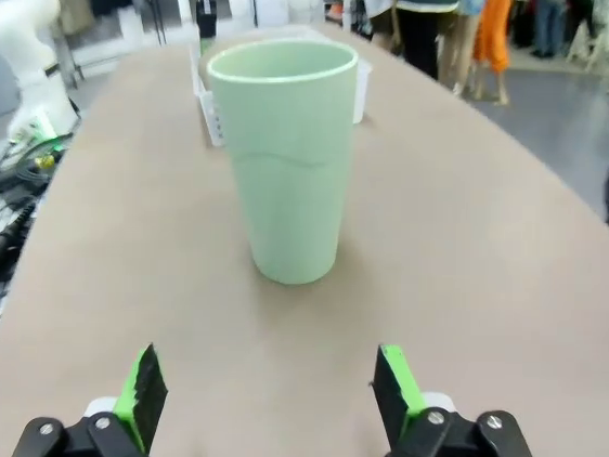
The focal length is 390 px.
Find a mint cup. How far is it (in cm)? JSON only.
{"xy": [286, 158], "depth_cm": 21.1}
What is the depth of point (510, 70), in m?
3.072
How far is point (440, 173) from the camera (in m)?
0.381
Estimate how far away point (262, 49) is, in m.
0.239
